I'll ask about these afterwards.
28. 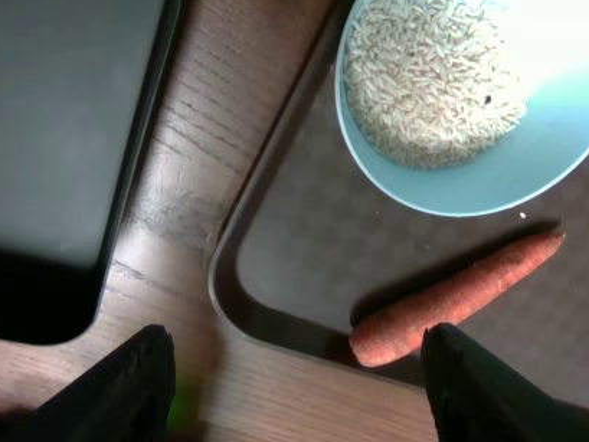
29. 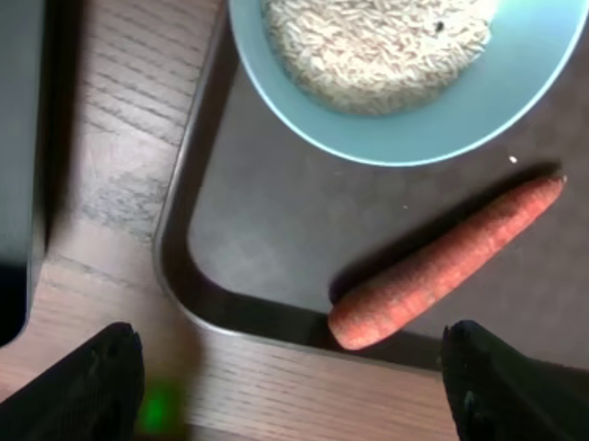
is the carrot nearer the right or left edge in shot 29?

right

